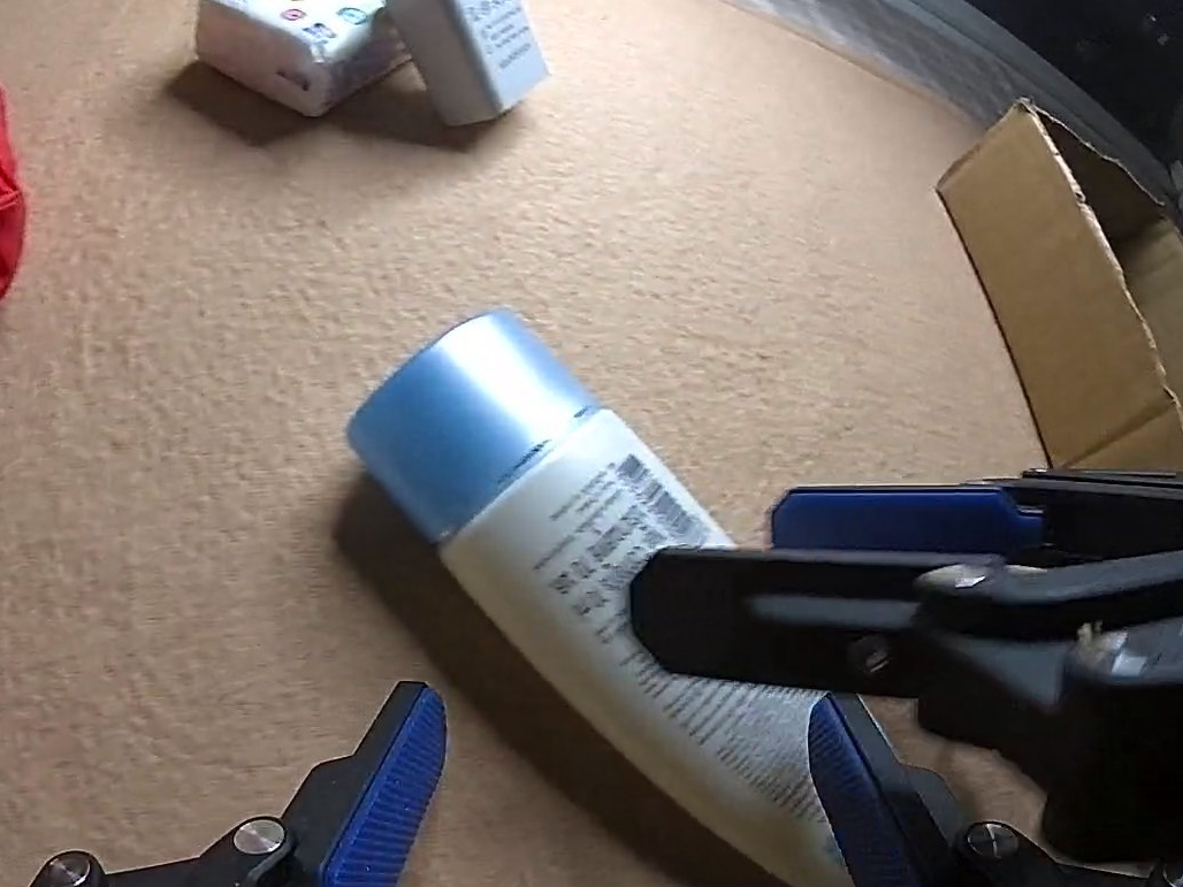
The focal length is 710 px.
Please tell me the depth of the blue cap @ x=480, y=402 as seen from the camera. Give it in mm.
116
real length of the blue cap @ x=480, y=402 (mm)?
39
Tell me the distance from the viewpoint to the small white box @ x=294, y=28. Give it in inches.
5.6
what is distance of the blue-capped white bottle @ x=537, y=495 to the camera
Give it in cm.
11.5
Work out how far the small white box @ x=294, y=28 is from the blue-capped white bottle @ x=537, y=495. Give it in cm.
14.7
